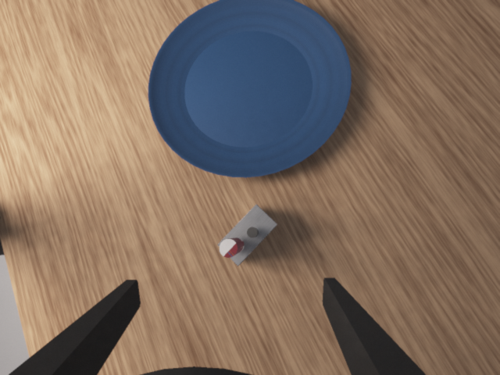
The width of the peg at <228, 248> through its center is 16 mm.
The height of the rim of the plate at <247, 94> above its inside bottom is 17 mm.
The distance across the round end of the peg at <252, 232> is 11 mm.
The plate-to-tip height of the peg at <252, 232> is 19 mm.
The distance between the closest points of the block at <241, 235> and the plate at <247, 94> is 35 mm.
